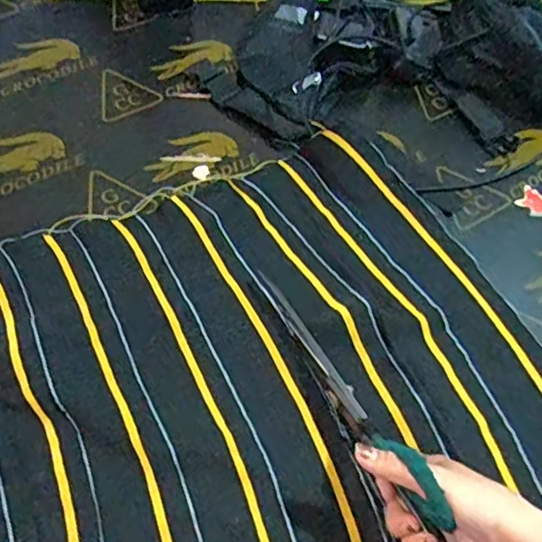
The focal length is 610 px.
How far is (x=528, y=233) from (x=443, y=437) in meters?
0.272

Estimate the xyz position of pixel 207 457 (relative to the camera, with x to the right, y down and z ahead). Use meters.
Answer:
(-0.053, 0.156, 0.506)

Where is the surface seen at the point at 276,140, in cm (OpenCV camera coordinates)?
(0.6, -15.2, 70.9)

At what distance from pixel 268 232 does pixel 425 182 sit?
19.2cm

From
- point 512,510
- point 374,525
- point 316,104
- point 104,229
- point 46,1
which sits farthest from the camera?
point 46,1

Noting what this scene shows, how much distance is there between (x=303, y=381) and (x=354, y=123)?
333 millimetres

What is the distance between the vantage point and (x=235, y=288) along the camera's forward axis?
601 mm

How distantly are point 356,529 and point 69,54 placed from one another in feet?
2.151

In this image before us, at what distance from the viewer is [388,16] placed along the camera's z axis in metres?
0.793

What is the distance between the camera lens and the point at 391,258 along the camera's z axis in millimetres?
634

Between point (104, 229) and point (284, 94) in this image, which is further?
point (284, 94)

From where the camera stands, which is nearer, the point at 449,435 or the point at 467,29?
the point at 449,435

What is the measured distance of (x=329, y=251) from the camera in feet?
2.076

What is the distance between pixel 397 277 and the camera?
61.9 centimetres

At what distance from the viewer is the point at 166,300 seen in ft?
1.932

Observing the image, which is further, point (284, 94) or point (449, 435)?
point (284, 94)

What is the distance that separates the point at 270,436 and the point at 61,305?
23.2 cm

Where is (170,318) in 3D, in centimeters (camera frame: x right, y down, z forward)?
(-9.6, 4.5, 58.0)

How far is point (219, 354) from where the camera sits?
56.1cm

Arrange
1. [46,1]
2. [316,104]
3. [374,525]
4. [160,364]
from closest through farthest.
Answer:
[374,525], [160,364], [316,104], [46,1]

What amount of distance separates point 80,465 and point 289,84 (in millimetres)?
473

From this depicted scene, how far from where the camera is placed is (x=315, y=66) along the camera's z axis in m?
0.732

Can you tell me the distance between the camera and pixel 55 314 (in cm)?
56.8
